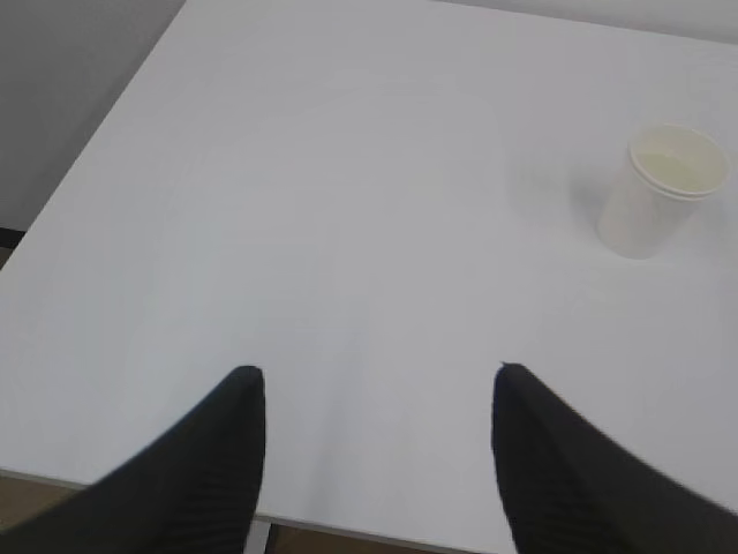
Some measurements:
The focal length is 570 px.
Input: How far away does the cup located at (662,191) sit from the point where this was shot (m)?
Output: It's 0.393 m away.
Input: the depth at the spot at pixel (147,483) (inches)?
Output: Around 3.0 in.
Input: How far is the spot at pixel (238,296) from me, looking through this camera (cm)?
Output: Around 40.8 cm.
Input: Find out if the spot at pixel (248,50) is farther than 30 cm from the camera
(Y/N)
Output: Y
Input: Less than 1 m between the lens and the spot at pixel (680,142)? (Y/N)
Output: Y
